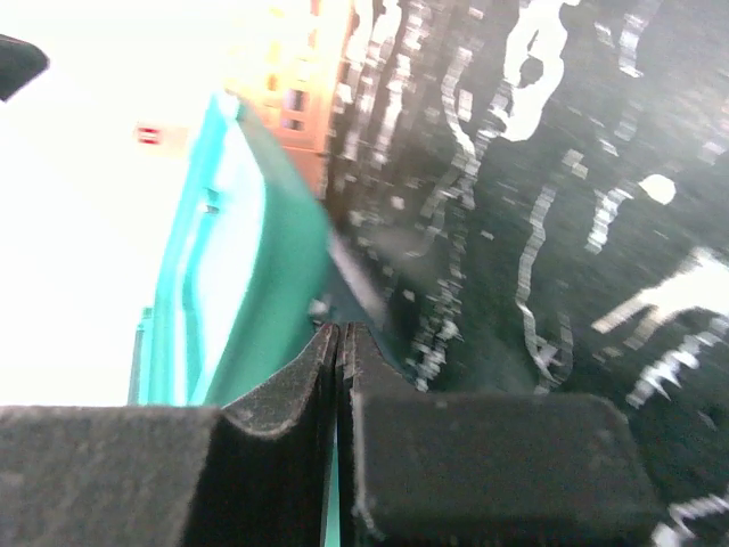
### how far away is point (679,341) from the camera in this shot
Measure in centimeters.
About 10.4 cm.

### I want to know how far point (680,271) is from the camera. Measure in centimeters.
I'd say 10.4 cm.

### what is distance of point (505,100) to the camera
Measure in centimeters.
16.0 cm from the camera.

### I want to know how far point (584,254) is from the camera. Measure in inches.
Approximately 5.0 in.

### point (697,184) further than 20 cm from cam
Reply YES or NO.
NO

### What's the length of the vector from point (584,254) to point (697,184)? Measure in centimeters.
It comes to 3.3 cm.

